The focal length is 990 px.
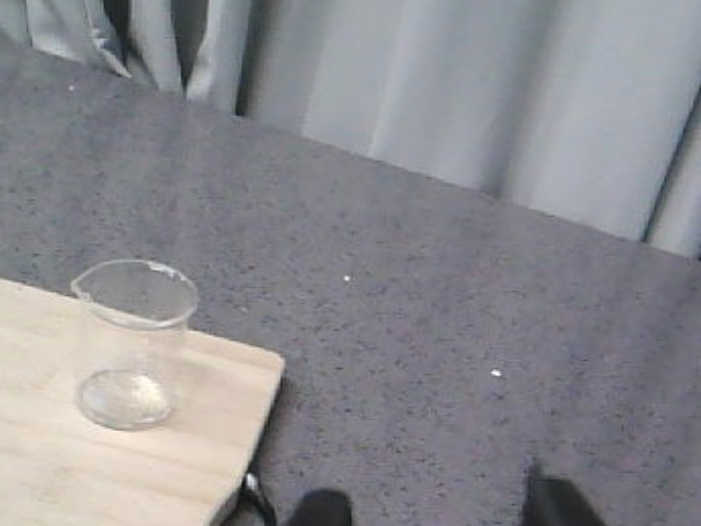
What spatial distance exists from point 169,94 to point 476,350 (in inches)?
14.03

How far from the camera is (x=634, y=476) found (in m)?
0.53

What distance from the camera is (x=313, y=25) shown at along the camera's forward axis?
79.2 cm

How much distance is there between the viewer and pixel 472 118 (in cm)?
77.3

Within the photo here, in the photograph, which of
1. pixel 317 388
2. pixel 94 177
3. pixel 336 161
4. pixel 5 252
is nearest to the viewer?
pixel 317 388

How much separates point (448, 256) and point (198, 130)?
21.9cm

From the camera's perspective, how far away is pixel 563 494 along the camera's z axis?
10.9 centimetres

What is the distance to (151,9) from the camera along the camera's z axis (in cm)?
77.6

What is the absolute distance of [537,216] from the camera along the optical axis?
0.78 m

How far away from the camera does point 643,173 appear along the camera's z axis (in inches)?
29.78

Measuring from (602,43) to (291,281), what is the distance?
0.30 meters

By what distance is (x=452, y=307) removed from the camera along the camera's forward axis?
2.087ft

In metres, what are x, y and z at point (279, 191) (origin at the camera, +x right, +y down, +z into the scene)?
(-0.050, -0.051, 0.718)

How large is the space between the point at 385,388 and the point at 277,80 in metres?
0.35

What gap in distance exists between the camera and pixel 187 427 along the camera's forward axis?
0.46 m

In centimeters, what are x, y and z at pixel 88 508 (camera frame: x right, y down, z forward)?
(-10.3, 9.8, 40.8)

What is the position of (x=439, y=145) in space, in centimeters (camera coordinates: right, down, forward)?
(7.1, -9.4, 78.9)

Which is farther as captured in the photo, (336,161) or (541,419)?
(336,161)

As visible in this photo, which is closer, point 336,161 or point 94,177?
point 94,177

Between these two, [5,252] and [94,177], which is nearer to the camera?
[5,252]

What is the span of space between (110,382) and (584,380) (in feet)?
0.94

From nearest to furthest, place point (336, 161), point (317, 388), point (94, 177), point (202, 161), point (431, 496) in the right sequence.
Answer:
point (431, 496), point (317, 388), point (94, 177), point (202, 161), point (336, 161)

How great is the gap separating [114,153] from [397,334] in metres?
0.25
